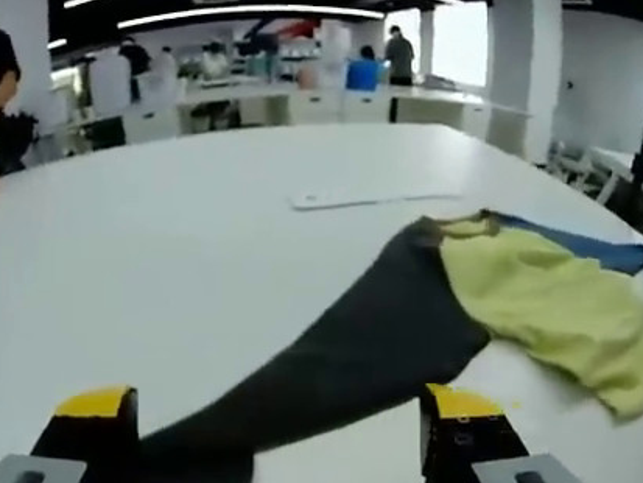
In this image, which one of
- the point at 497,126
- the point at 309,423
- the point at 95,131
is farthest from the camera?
the point at 497,126

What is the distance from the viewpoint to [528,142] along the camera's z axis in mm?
3216

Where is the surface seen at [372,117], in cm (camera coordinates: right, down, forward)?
(41.2, -94.5, 240.0)

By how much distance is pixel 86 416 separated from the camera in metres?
0.070

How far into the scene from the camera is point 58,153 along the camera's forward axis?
1.866 m

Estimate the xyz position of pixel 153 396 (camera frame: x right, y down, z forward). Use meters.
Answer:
(-0.119, 0.113, 0.198)

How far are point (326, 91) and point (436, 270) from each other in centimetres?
218.9

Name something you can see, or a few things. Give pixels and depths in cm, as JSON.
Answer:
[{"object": "broad white table", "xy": [77, 273], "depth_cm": 31.7}, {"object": "thin pale flat sheet", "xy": [375, 197], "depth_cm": 51.9}]

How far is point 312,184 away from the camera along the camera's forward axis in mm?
557

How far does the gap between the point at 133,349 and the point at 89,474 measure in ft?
0.703

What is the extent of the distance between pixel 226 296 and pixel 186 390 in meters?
0.111

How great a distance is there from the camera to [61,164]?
29.65 inches

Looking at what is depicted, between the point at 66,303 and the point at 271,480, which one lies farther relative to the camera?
the point at 66,303

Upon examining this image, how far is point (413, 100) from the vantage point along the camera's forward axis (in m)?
3.126

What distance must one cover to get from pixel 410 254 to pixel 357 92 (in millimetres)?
2233

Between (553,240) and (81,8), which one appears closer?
(553,240)

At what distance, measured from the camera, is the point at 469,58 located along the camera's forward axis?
417.0 cm

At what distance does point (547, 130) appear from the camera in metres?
3.215
